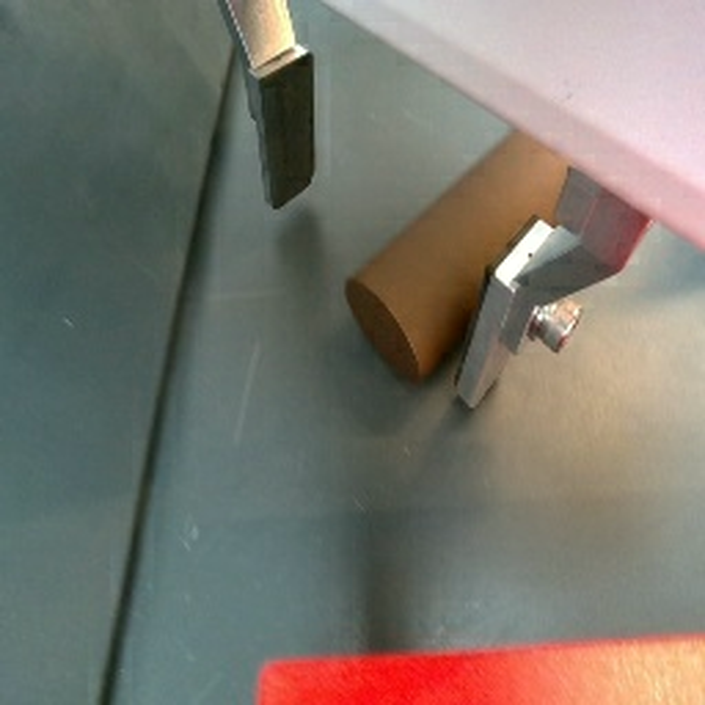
The camera is separated from pixel [257, 235] by seventeen centimetres.
The distance of pixel [271, 235] from pixel [364, 607] is about eleven centimetres.
Depth comparison of pixel [130, 665] and pixel [475, 414]: the farther is pixel [475, 414].
From pixel [301, 576] to pixel [130, 665] it is five centimetres.
Looking through the camera, pixel [271, 235] is about seventeen centimetres away.
From where the picture was taken, pixel [301, 576] is about twelve centimetres away.
